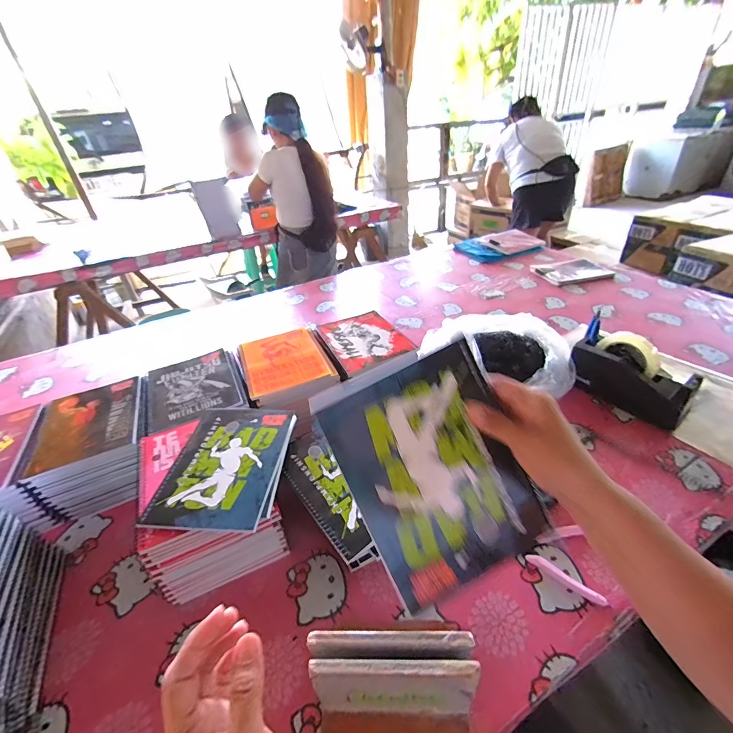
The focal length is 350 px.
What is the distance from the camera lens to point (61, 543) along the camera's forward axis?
0.535 meters

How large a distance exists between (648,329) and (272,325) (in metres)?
1.046

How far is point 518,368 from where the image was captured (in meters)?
0.726

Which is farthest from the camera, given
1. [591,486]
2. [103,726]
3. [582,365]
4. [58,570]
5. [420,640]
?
[582,365]

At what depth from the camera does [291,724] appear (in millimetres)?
365

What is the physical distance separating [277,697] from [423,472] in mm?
314

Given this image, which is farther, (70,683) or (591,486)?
(70,683)

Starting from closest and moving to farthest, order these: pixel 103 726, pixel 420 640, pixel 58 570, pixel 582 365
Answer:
pixel 420 640
pixel 103 726
pixel 58 570
pixel 582 365

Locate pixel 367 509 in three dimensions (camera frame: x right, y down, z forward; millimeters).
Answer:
(1, 119, 295)

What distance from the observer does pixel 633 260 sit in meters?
2.221

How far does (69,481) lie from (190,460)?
0.678 ft

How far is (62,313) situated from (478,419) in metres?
2.350

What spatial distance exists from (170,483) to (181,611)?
6.37 inches

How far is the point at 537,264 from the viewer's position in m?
1.280

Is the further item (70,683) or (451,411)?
(70,683)

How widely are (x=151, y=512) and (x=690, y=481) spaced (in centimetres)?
77.0

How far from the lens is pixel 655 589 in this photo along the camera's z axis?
0.903ft

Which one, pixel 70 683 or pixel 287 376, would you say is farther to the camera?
pixel 287 376

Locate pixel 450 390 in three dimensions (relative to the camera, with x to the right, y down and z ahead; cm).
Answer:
(7.3, 2.1, 30.8)

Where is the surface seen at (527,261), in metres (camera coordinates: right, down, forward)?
(0.603, -0.393, 1.324)

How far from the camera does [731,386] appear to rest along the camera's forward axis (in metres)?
0.691

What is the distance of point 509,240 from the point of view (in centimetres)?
146.0

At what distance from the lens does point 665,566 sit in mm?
271
